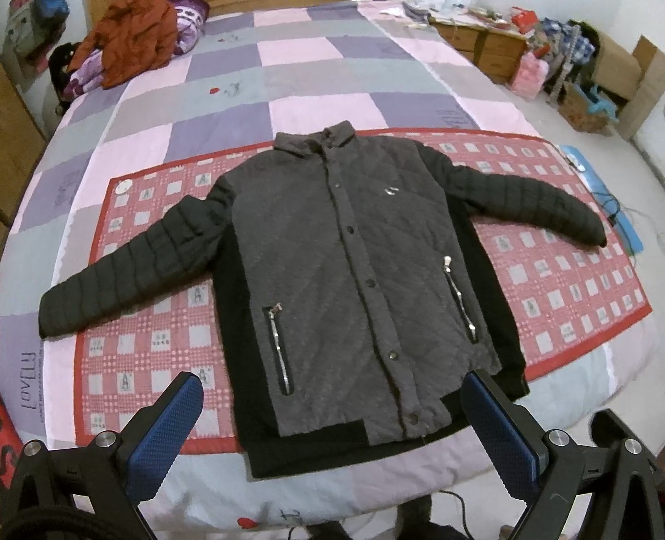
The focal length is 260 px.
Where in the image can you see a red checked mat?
[560,266]

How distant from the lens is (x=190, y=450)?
0.866 ft

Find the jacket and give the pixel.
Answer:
(353, 266)

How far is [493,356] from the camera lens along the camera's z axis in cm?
30.3

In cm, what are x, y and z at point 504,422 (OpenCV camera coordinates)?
(5.6, 4.6, 6.0)

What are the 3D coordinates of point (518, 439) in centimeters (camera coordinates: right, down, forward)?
(5.7, 4.8, 5.1)

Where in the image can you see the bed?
[290,79]

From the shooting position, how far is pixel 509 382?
284mm

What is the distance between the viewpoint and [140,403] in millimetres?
283

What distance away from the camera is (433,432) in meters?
0.257

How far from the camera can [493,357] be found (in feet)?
0.988

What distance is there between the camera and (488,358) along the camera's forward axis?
0.990 ft

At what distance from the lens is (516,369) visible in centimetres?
29.1
